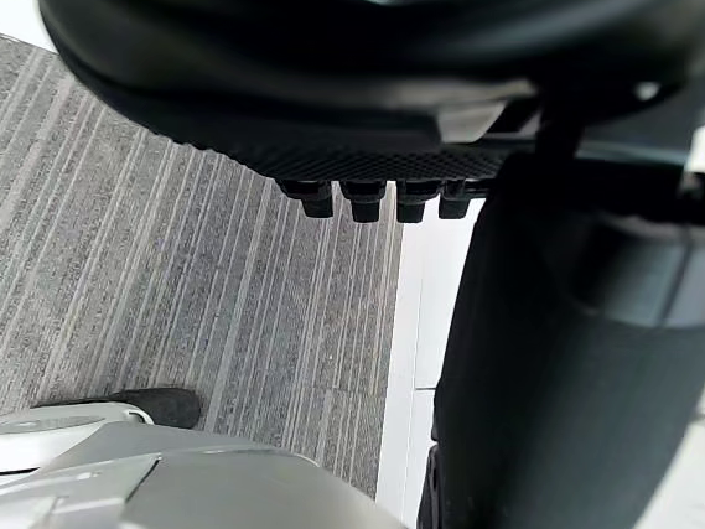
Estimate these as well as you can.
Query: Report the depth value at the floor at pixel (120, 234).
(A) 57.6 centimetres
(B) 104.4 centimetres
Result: (A) 57.6 centimetres
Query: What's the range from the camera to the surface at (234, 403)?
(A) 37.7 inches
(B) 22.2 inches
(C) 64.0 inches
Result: (B) 22.2 inches
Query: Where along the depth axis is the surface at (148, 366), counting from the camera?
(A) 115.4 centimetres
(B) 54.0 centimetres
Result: (B) 54.0 centimetres
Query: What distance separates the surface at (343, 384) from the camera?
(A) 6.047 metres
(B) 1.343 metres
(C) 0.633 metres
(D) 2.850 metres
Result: (C) 0.633 metres
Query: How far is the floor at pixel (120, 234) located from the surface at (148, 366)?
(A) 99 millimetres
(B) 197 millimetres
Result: (B) 197 millimetres
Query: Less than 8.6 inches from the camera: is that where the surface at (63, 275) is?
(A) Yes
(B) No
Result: (B) No
